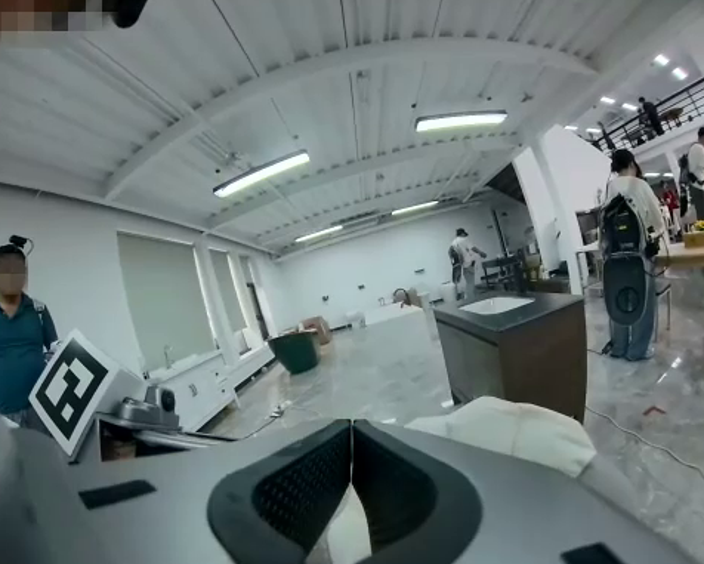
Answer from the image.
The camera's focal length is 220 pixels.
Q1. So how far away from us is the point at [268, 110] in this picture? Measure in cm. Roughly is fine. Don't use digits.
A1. one hundred eighty-six centimetres

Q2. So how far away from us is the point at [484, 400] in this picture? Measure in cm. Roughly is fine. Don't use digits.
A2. sixty-two centimetres

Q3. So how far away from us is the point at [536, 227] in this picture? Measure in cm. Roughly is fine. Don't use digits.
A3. three hundred forty-six centimetres

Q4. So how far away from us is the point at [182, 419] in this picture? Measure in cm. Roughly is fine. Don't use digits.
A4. one hundred fifty-six centimetres

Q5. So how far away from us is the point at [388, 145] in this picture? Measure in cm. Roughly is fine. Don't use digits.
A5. three hundred six centimetres

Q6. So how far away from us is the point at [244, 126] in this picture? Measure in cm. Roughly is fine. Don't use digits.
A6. one hundred ninety-five centimetres

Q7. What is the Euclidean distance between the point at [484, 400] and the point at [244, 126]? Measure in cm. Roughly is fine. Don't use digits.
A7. two hundred eighty-four centimetres

